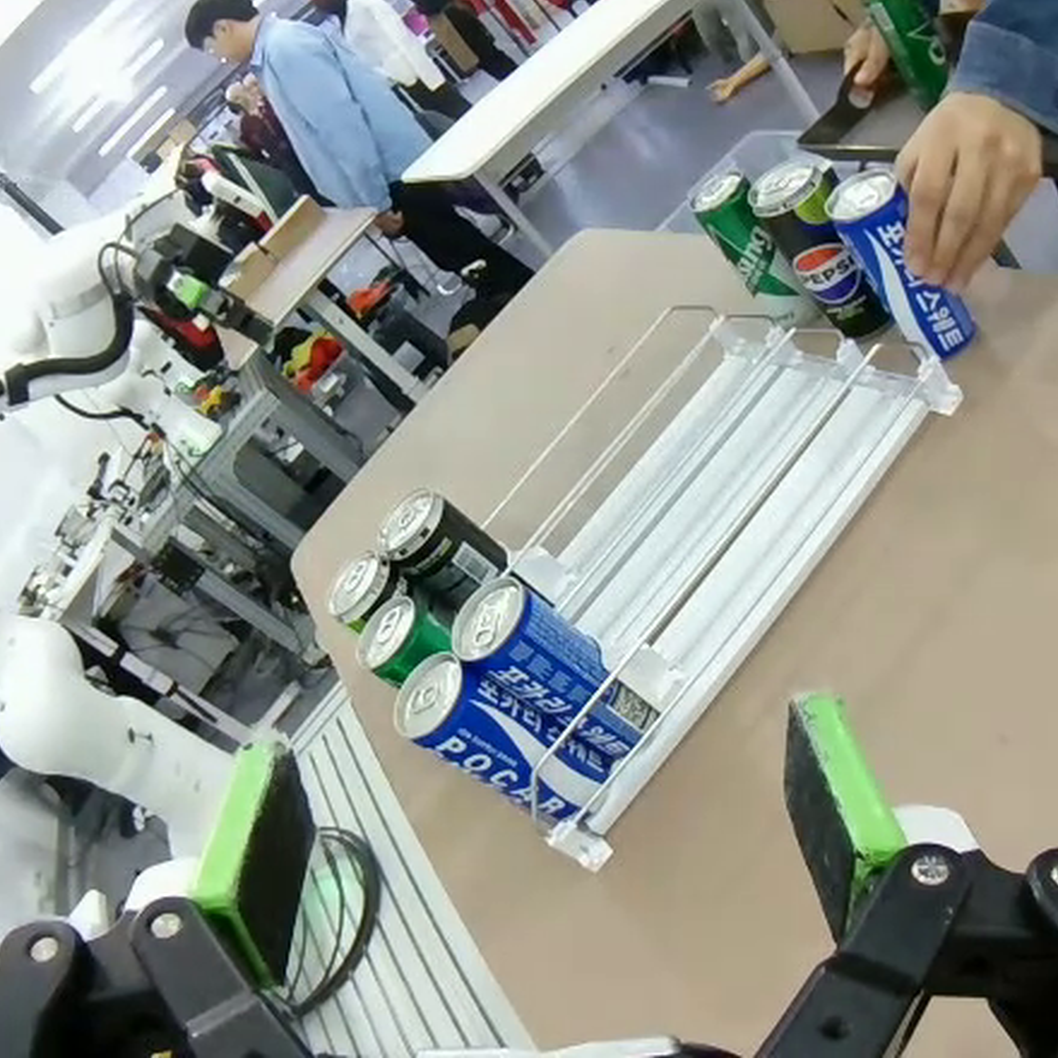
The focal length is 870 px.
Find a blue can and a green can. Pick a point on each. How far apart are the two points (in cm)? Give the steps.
Blue can: pixel (871, 205), depth ≈ 49.9 cm
Green can: pixel (405, 636), depth ≈ 50.6 cm
Offset in the image plane ≈ 38.5 cm
Depth offset = 50.6 − 49.9 = 0.7 cm
Total distance = √(offset in the image plane² + depth offset²) = √(38.5² + 0.7²) = 38.5 cm
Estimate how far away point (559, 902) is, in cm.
49.1
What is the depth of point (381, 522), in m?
0.97
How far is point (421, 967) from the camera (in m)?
0.71
